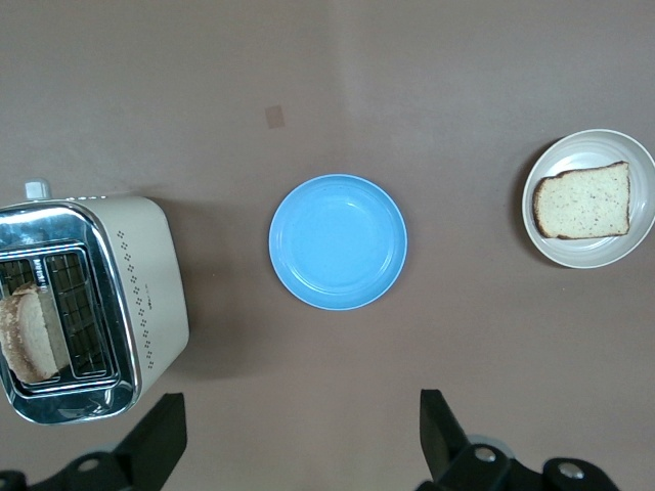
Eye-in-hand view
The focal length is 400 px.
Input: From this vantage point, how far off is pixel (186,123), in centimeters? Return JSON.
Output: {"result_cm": 57}
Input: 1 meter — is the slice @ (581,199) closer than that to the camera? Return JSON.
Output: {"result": true}
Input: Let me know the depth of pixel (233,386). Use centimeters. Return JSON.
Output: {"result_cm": 63}
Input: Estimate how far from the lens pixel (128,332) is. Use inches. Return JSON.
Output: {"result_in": 17}
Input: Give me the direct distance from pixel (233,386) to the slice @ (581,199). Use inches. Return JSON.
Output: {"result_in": 24}
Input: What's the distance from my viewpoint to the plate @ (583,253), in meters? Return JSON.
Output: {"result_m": 0.59}
